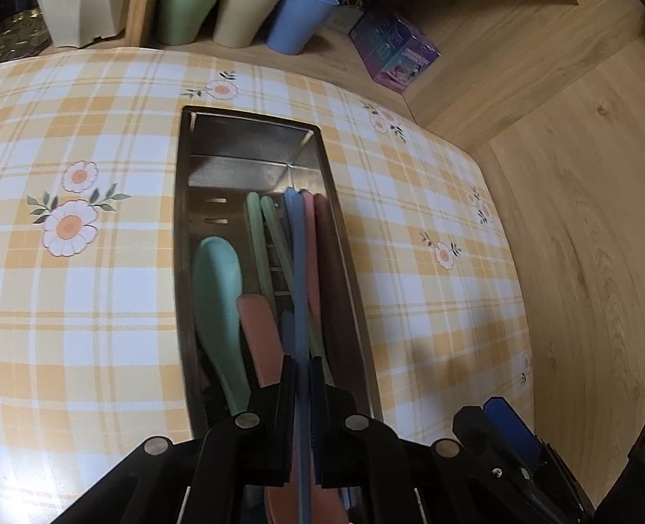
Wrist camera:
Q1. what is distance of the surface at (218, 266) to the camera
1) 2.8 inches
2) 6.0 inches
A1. 2) 6.0 inches

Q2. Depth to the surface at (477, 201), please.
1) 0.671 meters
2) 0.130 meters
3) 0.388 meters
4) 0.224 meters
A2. 3) 0.388 meters

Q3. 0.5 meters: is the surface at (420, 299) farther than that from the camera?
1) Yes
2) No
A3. 2) No

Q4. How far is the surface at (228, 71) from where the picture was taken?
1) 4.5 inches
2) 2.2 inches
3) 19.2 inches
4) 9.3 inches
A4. 4) 9.3 inches

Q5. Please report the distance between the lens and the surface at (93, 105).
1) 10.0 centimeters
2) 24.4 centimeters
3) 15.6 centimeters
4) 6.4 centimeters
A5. 3) 15.6 centimeters

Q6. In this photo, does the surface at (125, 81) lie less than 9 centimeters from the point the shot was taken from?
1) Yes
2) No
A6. 2) No

